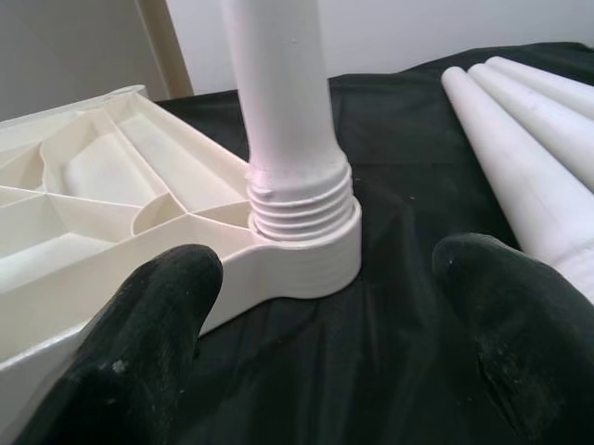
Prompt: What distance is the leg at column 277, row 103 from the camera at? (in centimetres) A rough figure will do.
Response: 15 cm.

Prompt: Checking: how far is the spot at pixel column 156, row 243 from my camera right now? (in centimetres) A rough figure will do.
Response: 20 cm.

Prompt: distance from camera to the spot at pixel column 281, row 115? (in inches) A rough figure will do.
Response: 6 in.

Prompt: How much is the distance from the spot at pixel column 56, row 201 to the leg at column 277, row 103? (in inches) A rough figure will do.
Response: 8 in.

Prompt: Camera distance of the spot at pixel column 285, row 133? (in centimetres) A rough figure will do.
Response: 15 cm.

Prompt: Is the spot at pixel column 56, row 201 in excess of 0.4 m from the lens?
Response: Nope.

